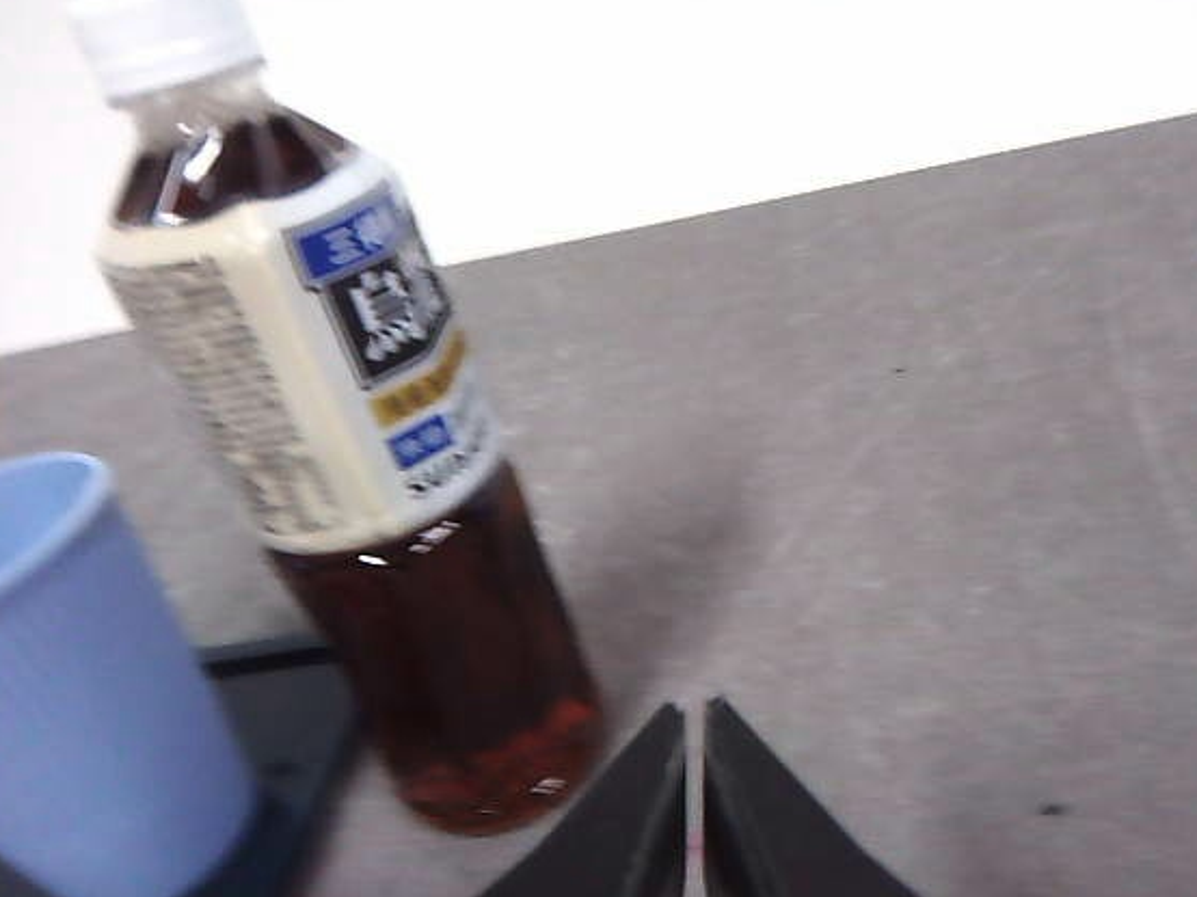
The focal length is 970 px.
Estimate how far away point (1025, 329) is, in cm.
44.6
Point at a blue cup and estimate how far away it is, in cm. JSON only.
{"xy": [117, 790], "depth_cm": 24.4}
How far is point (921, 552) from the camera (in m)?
0.331
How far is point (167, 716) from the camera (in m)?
0.253
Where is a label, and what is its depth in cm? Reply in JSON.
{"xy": [294, 310], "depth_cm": 19.6}
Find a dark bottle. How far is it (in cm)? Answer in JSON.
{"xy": [262, 249], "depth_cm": 19.0}
